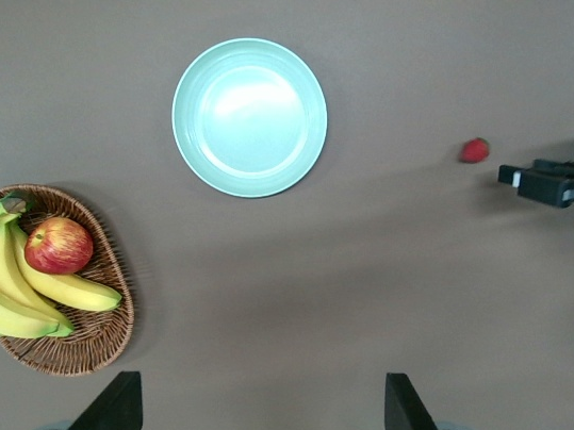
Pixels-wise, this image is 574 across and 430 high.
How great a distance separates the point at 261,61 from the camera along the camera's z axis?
1.750 ft

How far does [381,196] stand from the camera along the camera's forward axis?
56.7 cm

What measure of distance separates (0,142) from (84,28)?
0.627ft

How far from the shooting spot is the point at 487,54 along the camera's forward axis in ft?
1.757

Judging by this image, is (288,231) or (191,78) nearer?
(191,78)

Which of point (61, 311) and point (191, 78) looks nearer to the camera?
point (191, 78)

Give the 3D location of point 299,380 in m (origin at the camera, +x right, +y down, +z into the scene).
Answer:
(0.019, 0.250, 0.614)

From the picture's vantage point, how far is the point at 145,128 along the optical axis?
0.553 metres

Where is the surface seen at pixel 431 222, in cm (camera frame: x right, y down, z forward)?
(20.2, 1.1, 57.3)

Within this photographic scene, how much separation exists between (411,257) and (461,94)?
22.9cm

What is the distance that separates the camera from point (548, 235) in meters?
0.575

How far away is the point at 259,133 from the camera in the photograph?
1.805 ft

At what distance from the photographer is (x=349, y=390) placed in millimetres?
616

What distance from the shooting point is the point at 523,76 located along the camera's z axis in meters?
0.539

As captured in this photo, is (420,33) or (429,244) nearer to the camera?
(420,33)

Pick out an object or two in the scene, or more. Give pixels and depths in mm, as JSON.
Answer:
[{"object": "plate", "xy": [250, 117], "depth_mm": 547}, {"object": "strawberry", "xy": [473, 150], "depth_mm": 537}]

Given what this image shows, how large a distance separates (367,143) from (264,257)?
0.211 metres

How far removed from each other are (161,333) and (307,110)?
0.381 meters
